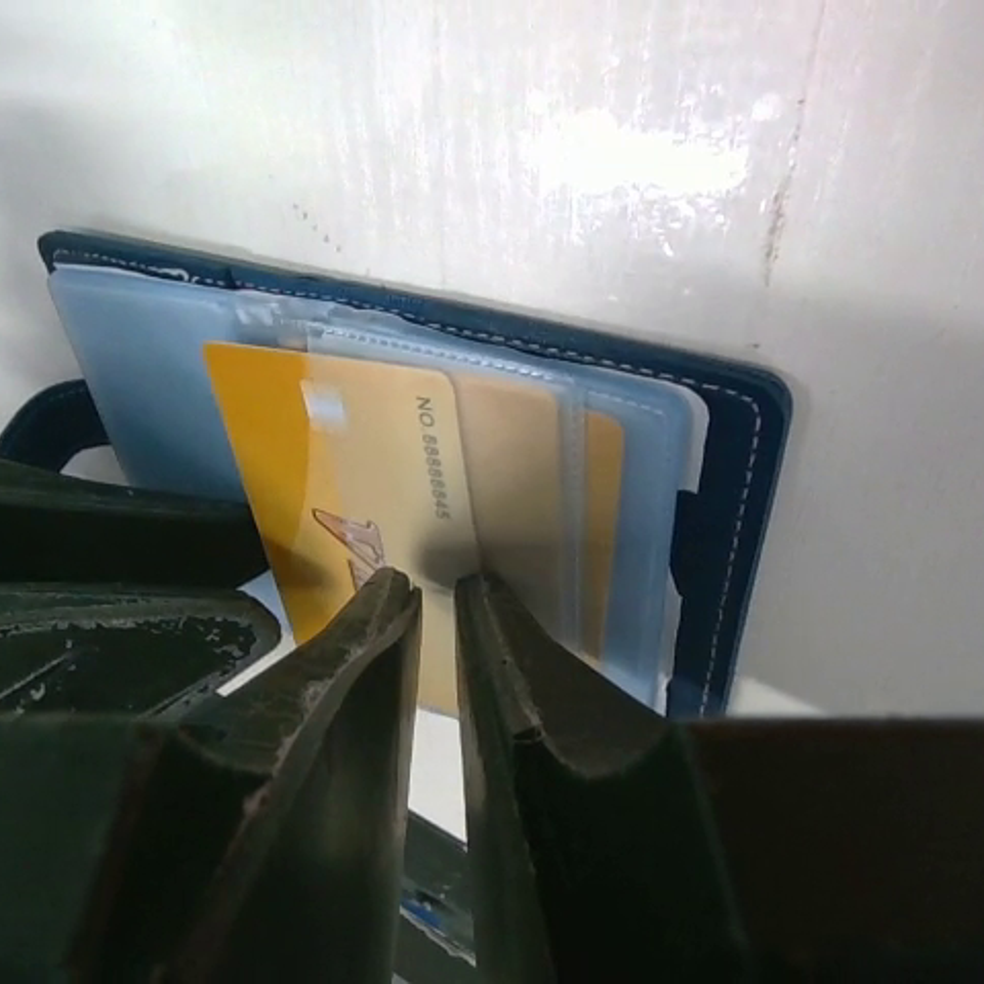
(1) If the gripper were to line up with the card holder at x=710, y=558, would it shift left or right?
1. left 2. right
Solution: 2.
